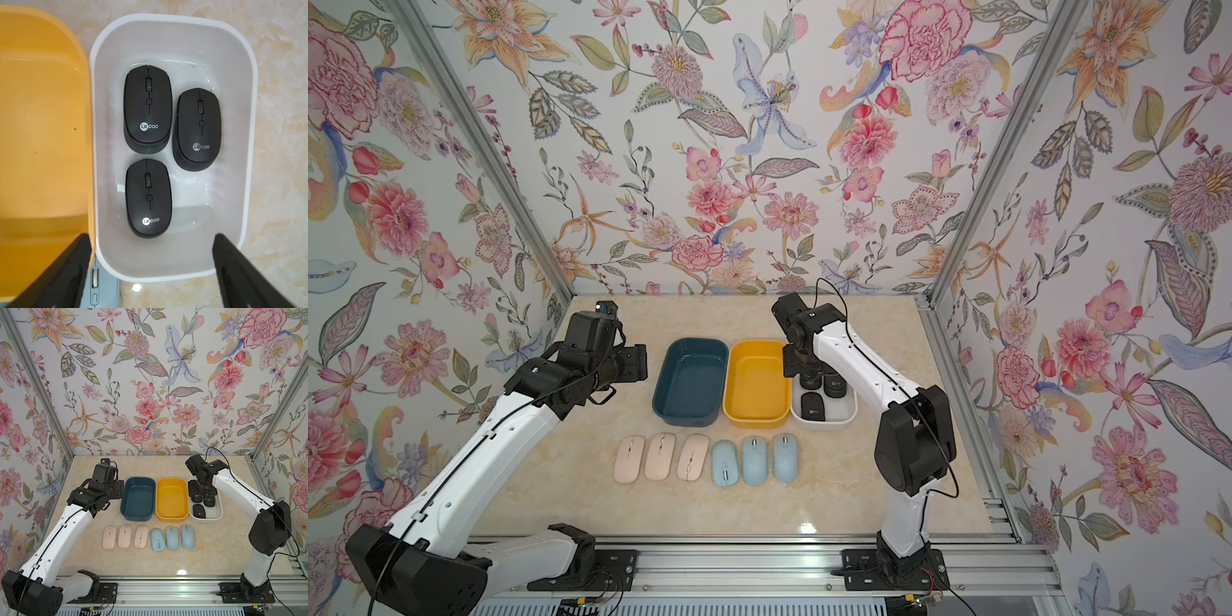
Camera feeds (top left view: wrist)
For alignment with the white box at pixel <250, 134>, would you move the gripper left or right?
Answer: Right.
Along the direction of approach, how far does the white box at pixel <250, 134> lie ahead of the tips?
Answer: 4.1 inches.
